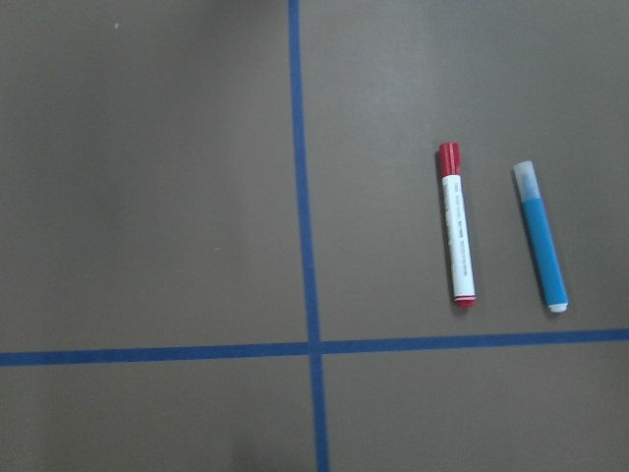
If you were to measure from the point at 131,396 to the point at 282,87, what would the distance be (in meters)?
0.297

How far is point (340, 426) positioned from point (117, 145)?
0.306m

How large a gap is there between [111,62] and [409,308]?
0.350 m

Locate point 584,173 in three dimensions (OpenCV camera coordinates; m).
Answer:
(0.247, -0.059, 0.417)

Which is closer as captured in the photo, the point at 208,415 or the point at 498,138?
the point at 208,415

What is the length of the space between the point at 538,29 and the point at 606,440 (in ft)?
1.243

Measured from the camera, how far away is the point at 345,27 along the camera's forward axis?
441mm

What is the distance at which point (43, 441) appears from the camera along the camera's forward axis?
0.351m

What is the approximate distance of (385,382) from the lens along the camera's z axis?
1.216 feet

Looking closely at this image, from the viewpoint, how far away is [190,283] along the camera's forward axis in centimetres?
38.1

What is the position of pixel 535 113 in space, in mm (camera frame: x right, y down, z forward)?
(208, -117, 429)

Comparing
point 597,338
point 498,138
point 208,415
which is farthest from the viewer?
point 498,138

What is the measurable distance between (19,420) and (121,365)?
8.7 cm

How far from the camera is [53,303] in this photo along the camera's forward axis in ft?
1.226

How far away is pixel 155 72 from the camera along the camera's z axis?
16.60 inches

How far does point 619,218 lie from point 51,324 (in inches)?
19.58

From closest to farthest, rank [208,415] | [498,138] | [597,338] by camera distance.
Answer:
[208,415]
[597,338]
[498,138]

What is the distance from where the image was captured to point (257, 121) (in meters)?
0.415

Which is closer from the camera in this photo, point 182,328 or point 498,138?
point 182,328

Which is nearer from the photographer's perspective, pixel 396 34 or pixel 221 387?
pixel 221 387

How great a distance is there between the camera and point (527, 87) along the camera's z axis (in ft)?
1.427

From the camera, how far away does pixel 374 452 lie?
1.177 feet

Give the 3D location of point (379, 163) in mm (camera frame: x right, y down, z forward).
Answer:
(59, -67, 412)
